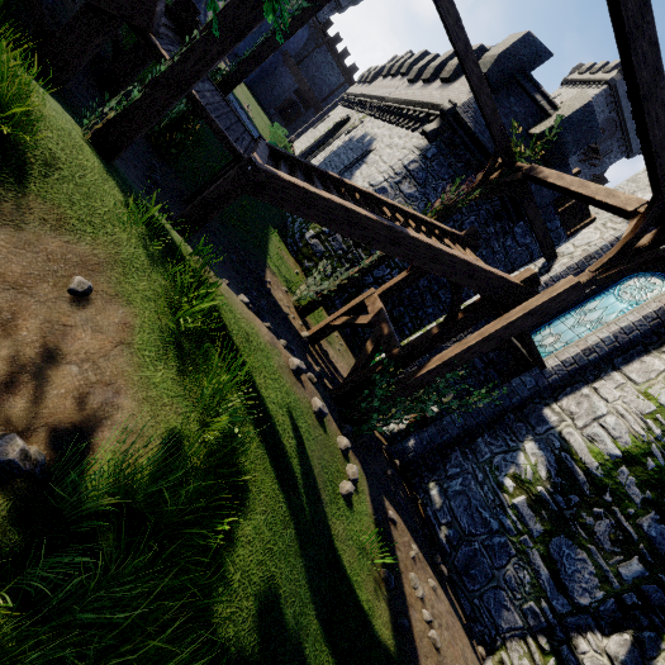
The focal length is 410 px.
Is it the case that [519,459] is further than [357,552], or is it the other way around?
[519,459]

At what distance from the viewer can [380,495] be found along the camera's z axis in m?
7.52

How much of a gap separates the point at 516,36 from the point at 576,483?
15050 mm

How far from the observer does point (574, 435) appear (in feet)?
29.2

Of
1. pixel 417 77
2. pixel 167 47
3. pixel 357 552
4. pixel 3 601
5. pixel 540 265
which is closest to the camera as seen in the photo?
pixel 3 601

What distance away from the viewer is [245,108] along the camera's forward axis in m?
33.8

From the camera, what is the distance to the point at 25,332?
3306mm

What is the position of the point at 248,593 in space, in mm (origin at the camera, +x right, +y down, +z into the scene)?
(-722, 2260, 3462)

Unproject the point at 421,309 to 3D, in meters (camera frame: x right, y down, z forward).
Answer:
(3.86, -0.97, 17.64)

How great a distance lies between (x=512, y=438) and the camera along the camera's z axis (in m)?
9.71

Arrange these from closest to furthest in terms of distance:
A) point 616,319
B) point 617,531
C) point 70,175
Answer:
point 70,175 → point 617,531 → point 616,319

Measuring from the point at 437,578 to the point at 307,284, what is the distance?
9.04 m

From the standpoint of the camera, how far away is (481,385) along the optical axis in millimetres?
11378

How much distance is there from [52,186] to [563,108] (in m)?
15.9

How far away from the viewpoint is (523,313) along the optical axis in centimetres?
722

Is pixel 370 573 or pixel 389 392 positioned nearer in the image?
pixel 370 573

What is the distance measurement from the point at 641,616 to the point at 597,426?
377cm

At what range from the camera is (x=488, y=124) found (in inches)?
433

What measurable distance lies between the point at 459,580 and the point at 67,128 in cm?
1077

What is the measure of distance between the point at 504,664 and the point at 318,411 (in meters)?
7.20

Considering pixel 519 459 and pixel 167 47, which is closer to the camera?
pixel 167 47

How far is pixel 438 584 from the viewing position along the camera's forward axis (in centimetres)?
759

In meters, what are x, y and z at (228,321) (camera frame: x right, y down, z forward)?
(-1.34, -0.14, 5.22)
